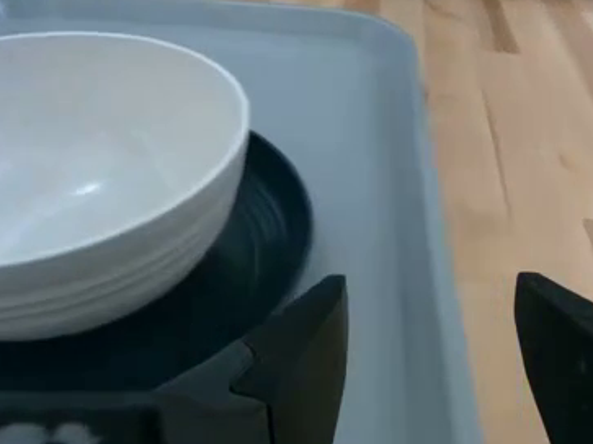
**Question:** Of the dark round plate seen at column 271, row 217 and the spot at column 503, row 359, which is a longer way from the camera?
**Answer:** the dark round plate seen at column 271, row 217

